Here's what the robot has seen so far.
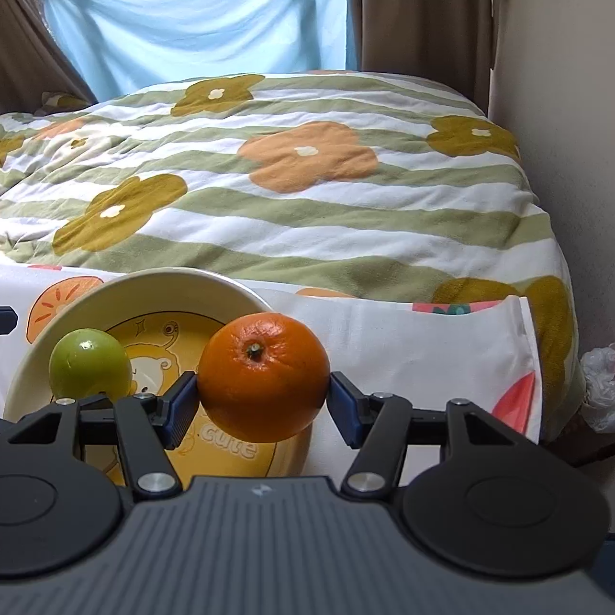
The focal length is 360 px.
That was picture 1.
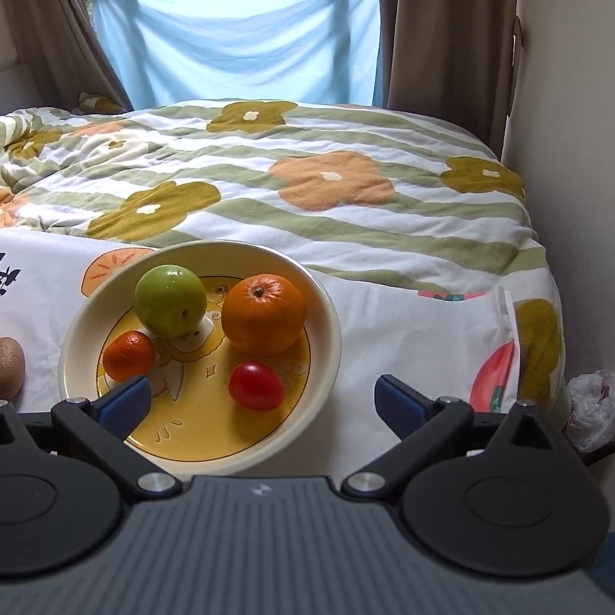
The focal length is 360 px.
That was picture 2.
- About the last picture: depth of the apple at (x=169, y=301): 24.6 cm
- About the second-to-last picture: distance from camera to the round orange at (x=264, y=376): 12.0 cm
